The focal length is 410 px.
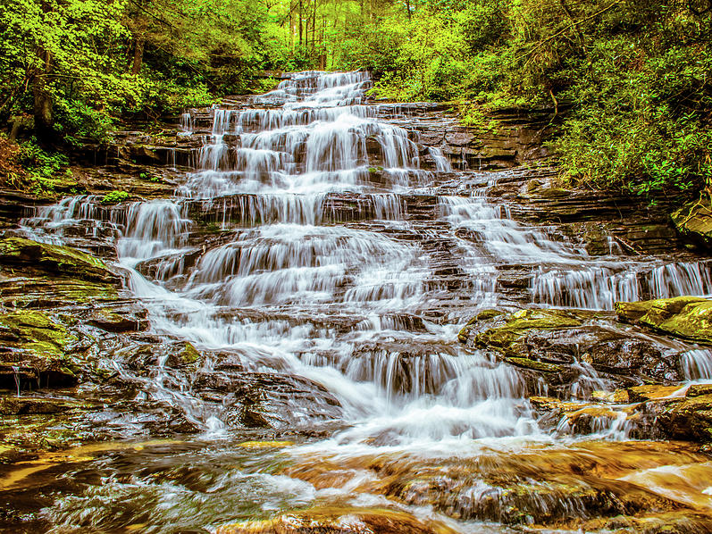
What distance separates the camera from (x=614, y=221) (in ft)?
34.8

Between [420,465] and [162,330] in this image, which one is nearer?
[420,465]

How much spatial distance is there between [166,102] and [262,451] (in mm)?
17528

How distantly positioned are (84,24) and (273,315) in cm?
1012

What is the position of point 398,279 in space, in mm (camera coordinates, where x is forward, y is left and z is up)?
(9135, -950, -267)

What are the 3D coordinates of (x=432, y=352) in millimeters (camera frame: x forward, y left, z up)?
(5822, -1084, -1202)

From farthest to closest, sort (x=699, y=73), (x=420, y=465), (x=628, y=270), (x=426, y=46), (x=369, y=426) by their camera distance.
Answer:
(x=426, y=46) > (x=699, y=73) > (x=628, y=270) > (x=369, y=426) > (x=420, y=465)

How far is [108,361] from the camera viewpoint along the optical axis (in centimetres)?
522

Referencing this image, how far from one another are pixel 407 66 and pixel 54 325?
2122 cm

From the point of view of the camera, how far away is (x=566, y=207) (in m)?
11.3

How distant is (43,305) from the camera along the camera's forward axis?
248 inches

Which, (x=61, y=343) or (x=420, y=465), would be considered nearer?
(x=420, y=465)

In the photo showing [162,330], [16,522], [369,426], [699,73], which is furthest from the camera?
[699,73]

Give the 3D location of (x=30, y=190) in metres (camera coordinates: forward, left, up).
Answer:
(10.88, 8.51, 2.00)

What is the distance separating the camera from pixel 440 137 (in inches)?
628

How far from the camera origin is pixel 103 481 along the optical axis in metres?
3.06

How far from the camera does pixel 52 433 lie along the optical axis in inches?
155

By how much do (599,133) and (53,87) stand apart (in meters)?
15.5

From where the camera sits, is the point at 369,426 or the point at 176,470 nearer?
the point at 176,470

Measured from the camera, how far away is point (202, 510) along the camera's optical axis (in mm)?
2732

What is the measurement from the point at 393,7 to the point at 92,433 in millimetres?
29591

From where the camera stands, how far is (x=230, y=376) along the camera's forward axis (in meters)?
5.26

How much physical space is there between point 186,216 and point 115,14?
7606 mm
